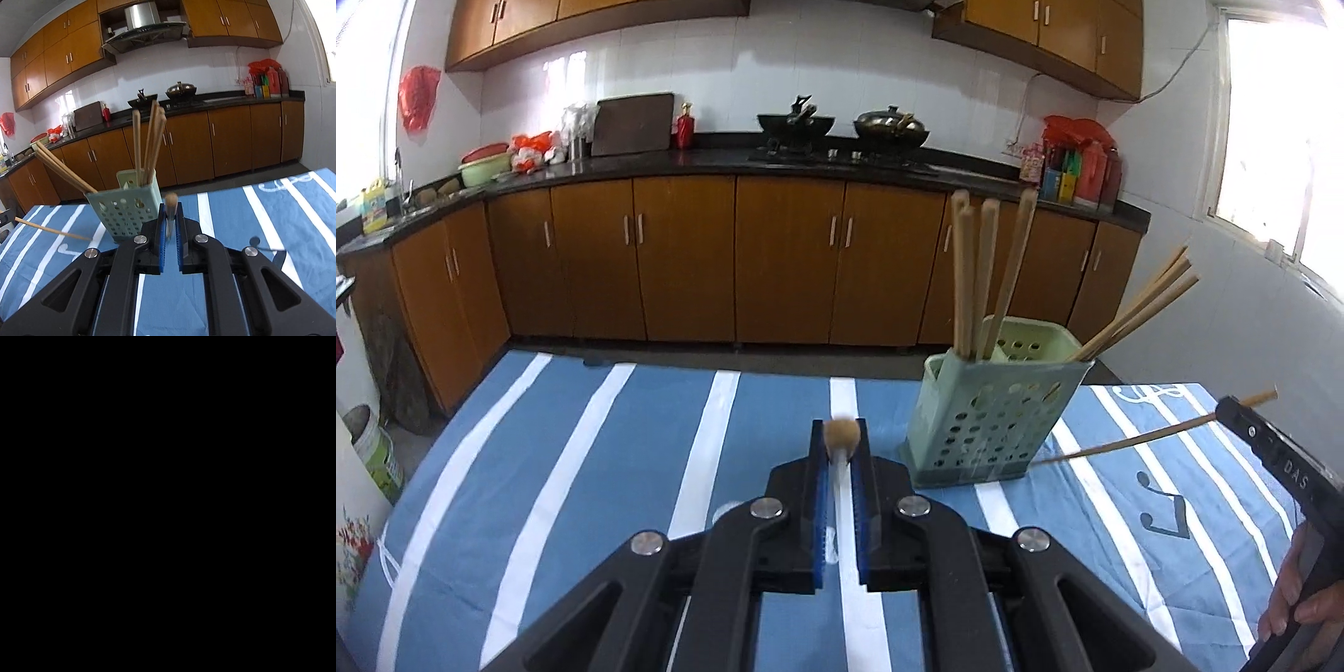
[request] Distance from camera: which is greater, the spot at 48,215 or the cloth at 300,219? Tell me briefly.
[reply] The spot at 48,215, by depth.
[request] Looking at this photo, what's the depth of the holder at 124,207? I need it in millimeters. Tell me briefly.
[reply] Roughly 268 millimeters from the viewpoint.
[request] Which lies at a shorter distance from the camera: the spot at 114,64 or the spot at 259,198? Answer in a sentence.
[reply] The spot at 259,198 is closer.
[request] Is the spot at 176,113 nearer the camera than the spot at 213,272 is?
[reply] no
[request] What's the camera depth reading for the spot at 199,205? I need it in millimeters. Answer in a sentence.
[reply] The depth is 387 millimeters.
